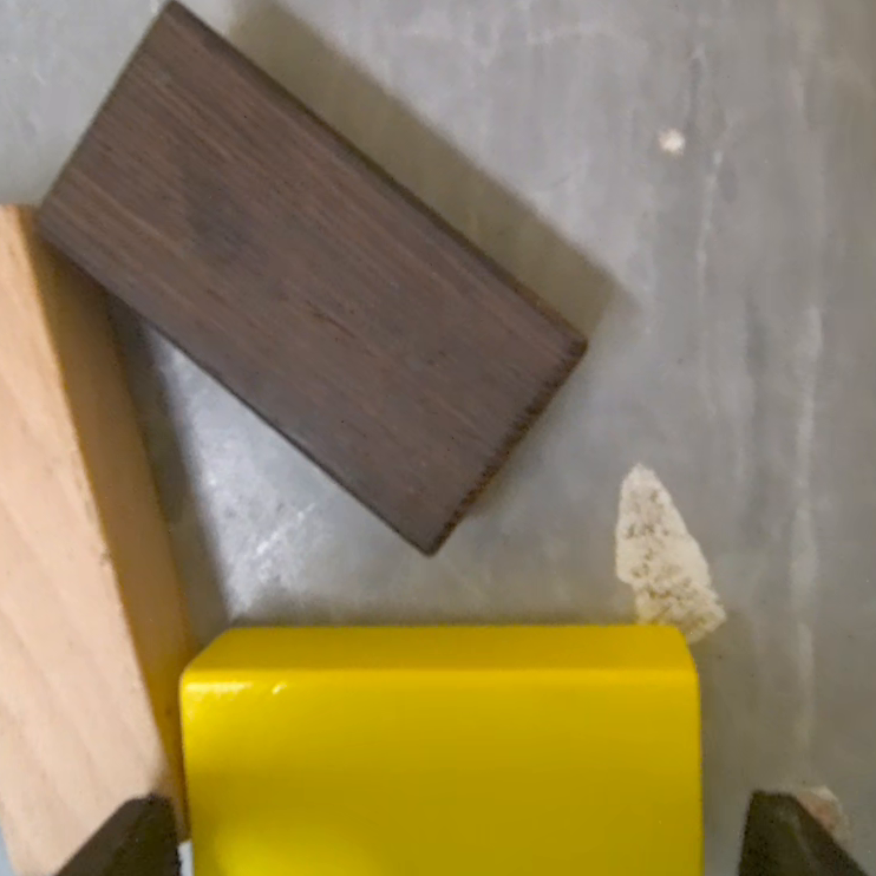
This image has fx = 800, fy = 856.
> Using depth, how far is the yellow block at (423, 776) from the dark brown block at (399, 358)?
0.044 metres.
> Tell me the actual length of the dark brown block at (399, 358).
0.057 metres.
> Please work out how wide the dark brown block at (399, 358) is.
0.028 metres.
